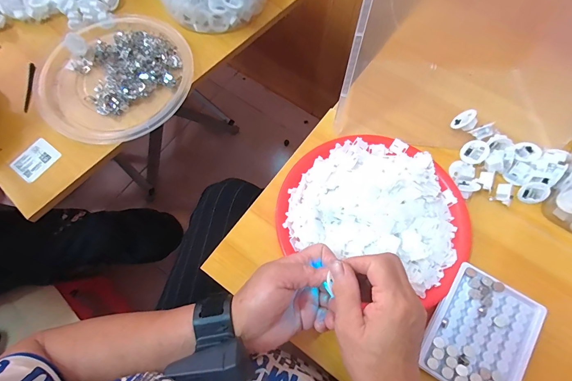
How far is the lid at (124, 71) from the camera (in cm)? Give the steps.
Opposite edges: (36, 82), (192, 82)
Actual size ≈ 24.7 cm
Size in pixels = 192 − 36 = 156 px
Focal length ≈ 310 px
Distance from the camera = focal length × actual size ÷ size in pixels = 310 × 24.7 ÷ 156 = 49.1 cm
